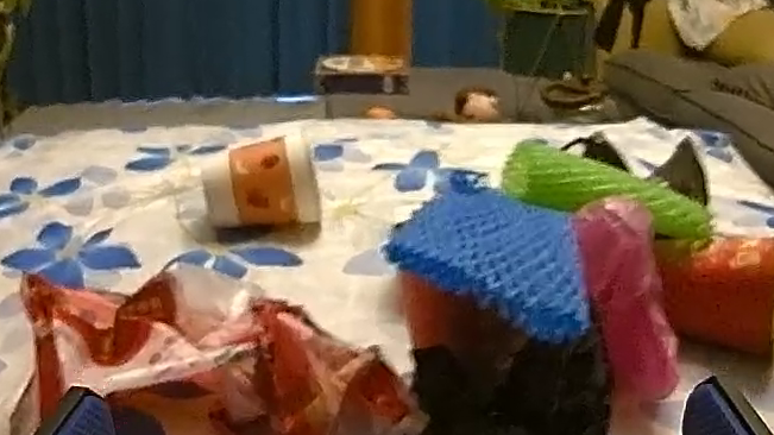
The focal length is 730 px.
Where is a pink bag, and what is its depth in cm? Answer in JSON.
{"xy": [629, 304], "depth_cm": 32.1}
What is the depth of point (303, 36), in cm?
332.9
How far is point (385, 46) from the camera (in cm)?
334.6
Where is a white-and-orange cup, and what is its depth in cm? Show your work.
Location: (259, 180)
Edges: (204, 187), (315, 179)
Size in the image = √((315 − 204)² + (187 − 179)²) = 111 px
True size ≈ 7.9 cm
Depth = focal length × true size / size in the image = 730 × 7.9 / 111 = 52.0 cm
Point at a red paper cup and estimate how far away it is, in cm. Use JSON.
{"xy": [736, 289], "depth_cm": 36.2}
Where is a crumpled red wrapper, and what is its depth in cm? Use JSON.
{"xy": [218, 376], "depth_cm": 28.0}
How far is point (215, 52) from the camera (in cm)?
329.6
